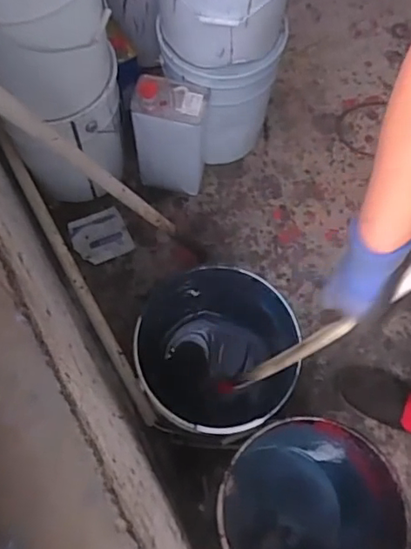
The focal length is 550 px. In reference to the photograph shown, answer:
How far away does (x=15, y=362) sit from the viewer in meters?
0.36

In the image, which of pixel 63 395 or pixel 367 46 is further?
pixel 367 46

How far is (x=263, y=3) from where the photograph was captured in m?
1.00

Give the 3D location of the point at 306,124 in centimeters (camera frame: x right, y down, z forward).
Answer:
(28.8, -42.9, 155.4)

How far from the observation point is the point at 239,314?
3.831 feet

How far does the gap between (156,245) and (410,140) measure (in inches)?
39.33

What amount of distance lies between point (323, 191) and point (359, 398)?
1.780ft

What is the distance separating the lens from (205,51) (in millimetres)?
1122

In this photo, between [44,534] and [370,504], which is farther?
[370,504]

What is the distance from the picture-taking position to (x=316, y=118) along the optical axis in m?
1.56

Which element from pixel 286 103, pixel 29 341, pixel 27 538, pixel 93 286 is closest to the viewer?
pixel 27 538

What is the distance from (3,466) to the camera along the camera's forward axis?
343mm

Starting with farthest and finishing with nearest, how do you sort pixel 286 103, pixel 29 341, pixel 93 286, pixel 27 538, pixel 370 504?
1. pixel 286 103
2. pixel 93 286
3. pixel 370 504
4. pixel 29 341
5. pixel 27 538

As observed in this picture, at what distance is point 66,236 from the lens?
53.98 inches

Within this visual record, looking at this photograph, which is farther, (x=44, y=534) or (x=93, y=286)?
(x=93, y=286)

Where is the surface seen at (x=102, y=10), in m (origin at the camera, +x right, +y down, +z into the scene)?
(-0.188, -0.481, 0.981)

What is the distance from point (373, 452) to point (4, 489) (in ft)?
2.33

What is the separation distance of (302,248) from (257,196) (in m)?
0.19

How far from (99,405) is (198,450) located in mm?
468

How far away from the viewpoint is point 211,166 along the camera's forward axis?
1.48 metres

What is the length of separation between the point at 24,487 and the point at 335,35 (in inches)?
64.16

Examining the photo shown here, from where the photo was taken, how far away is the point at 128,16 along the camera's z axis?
4.698 ft

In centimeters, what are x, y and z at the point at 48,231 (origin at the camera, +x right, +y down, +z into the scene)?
(-37.4, -10.4, 129.4)
